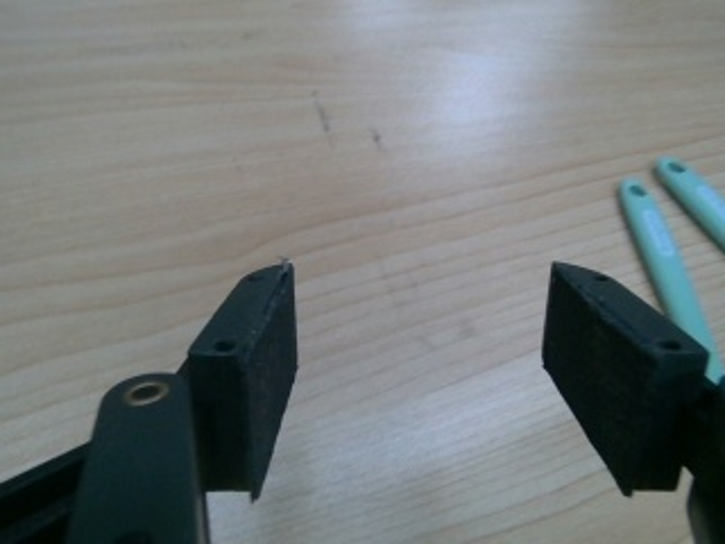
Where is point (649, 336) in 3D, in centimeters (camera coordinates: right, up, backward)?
(4.3, -1.0, -7.3)

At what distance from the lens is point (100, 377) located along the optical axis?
153 millimetres

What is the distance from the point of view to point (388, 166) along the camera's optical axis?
8.52 inches

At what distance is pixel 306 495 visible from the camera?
139 mm

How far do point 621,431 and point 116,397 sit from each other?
75 millimetres

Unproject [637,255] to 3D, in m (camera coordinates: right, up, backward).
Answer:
(0.114, 0.007, -0.200)

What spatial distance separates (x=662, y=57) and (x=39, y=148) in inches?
13.19

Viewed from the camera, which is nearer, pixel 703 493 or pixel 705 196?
pixel 703 493

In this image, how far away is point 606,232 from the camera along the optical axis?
0.206m

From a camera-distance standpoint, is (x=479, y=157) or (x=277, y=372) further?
(x=479, y=157)

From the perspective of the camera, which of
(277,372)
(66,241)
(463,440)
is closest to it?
(277,372)

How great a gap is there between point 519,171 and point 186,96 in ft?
0.520

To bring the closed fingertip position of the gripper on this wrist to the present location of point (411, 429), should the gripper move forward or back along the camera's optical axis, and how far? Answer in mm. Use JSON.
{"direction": "forward", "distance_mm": 38}

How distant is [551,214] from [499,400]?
9.0 cm

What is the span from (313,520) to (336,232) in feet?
0.335

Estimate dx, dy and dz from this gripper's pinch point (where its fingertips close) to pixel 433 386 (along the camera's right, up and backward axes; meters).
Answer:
(0.012, -0.030, -0.047)

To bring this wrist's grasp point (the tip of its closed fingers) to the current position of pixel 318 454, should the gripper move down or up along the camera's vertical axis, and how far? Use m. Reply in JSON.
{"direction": "down", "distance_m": 0.046}

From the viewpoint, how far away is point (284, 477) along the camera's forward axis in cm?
14.1

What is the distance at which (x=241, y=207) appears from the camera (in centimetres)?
19.6

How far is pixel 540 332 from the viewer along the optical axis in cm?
17.6

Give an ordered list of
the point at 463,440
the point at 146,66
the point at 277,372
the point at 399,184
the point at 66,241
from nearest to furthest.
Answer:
the point at 277,372
the point at 463,440
the point at 66,241
the point at 399,184
the point at 146,66

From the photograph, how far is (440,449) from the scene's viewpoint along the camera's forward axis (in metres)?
0.149

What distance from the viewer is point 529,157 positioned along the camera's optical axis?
0.228 meters

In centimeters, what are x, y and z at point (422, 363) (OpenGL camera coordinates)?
(2.0, -3.1, -16.5)

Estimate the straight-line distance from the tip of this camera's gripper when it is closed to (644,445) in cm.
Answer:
5.5

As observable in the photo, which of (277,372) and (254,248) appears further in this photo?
(254,248)
